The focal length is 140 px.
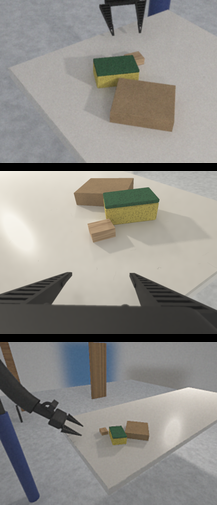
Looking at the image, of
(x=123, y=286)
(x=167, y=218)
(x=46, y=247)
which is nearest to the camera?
(x=123, y=286)

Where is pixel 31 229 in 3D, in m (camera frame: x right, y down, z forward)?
(-0.152, -0.045, 0.268)

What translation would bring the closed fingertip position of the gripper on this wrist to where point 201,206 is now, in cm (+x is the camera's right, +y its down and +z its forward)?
(20.1, -12.0, 12.5)

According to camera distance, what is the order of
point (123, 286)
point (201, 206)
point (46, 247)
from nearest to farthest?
1. point (123, 286)
2. point (46, 247)
3. point (201, 206)

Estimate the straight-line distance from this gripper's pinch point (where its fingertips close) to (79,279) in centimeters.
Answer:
3.6

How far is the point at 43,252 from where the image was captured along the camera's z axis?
0.22m

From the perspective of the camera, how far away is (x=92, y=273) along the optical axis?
0.585 ft

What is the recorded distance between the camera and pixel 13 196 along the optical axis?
41.3cm

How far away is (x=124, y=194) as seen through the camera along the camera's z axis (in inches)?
9.96

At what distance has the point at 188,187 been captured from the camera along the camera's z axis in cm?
230.7

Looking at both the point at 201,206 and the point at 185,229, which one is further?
the point at 201,206

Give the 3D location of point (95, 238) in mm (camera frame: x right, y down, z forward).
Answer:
(-21, -22, 220)

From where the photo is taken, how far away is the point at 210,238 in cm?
20.7

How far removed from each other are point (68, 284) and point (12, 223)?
0.23 m

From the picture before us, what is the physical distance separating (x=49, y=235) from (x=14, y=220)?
12.2cm

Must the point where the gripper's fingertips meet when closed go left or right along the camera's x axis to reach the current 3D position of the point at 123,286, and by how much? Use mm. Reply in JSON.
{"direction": "right", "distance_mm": 26}

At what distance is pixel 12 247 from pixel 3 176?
597mm

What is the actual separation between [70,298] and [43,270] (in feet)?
0.21

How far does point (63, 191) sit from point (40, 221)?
168 millimetres

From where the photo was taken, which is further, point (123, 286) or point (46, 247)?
point (46, 247)

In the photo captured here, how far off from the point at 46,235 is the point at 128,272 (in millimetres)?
167

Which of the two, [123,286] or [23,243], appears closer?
[123,286]

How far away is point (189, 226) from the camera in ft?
0.77

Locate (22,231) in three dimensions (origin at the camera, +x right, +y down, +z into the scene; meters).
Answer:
(-0.170, -0.043, 0.269)

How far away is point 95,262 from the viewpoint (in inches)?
7.58

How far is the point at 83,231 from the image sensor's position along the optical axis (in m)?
0.25
